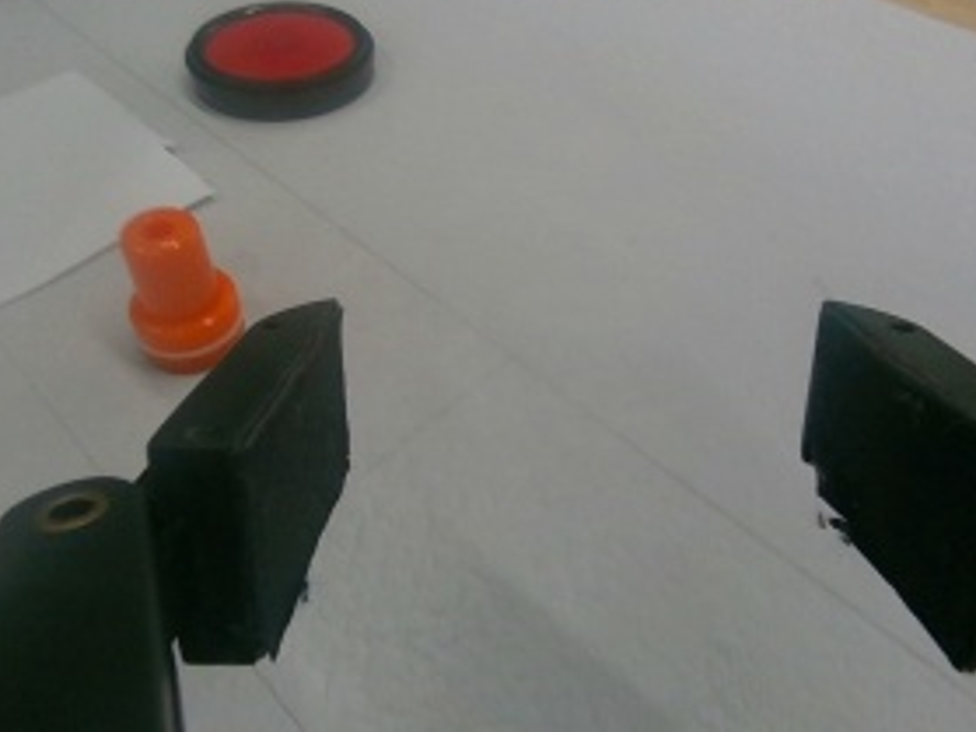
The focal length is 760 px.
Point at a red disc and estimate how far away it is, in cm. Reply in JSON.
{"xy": [278, 43], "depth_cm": 28.8}
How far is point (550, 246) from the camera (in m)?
0.23
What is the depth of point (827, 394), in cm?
9.5
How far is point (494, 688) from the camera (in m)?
0.14
